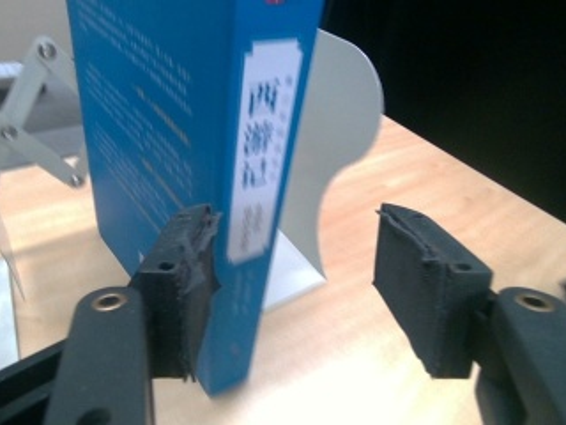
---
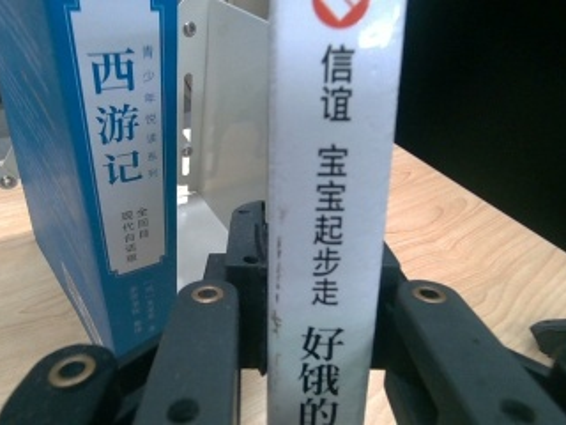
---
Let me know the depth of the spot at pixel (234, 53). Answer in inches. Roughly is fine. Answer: 10 inches
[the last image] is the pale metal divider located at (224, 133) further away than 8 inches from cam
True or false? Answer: true
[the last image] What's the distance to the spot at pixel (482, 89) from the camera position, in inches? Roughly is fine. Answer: 40 inches
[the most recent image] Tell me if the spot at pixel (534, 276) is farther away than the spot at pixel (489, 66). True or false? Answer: false
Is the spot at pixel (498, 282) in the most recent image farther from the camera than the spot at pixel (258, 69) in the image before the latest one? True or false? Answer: true
